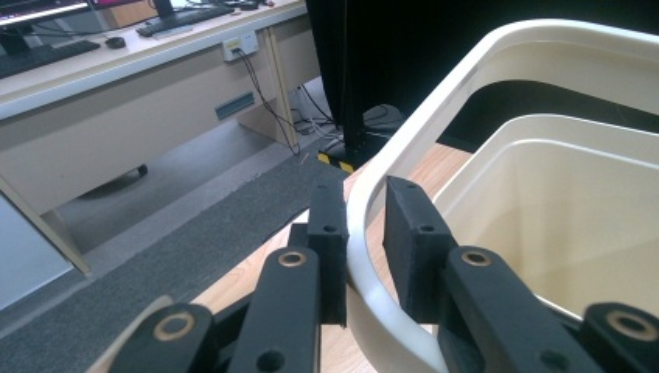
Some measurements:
Which one is deeper in the image, the point at x=418, y=98 or the point at x=597, y=41? Use a full sentence.
=> Looking at the point at x=597, y=41 and the point at x=418, y=98, the one further back is the point at x=418, y=98.
Given the point at x=232, y=115 and the point at x=94, y=162, return the one closer to the camera. Use a full sentence.
=> Of the point at x=232, y=115 and the point at x=94, y=162, the lower depth value goes to the point at x=94, y=162.
Say how far the point at x=94, y=162 is from the point at x=418, y=98. Answer in feet. Roughly is fine. Use a full sentence.
=> From the point at x=94, y=162 to the point at x=418, y=98 it is 5 feet.
What depth would a depth sensor at the camera report for the point at x=75, y=78, in feet? Roughly is fine. Use a full sentence.
=> The estimated depth of the point at x=75, y=78 from the camera is 4 feet.
